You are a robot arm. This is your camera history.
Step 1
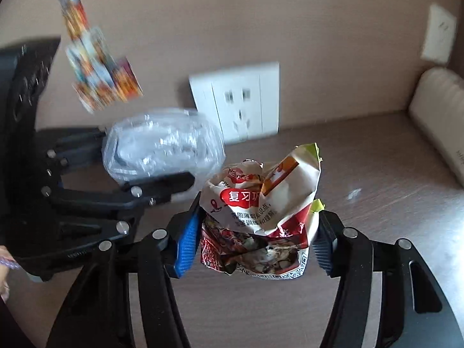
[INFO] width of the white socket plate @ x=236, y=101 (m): 0.083
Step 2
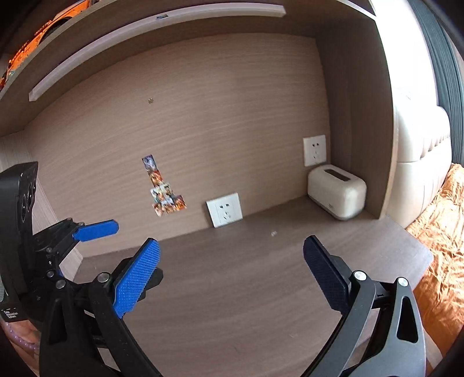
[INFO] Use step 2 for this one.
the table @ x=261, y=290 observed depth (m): 0.290
